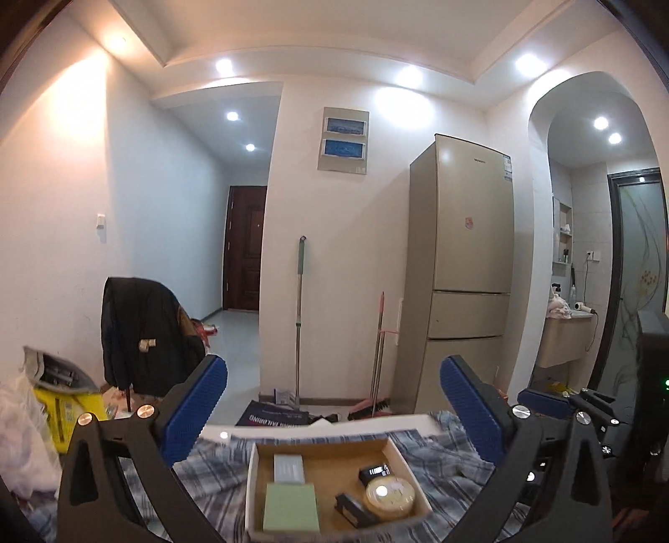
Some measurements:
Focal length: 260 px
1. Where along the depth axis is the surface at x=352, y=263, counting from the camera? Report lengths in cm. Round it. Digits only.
166
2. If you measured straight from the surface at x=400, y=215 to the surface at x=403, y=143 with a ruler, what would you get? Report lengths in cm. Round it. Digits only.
55
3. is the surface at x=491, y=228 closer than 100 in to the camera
yes
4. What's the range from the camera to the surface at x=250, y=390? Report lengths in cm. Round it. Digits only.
187
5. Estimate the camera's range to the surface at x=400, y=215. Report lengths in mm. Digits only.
1647
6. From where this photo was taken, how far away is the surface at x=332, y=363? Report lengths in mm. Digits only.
1701
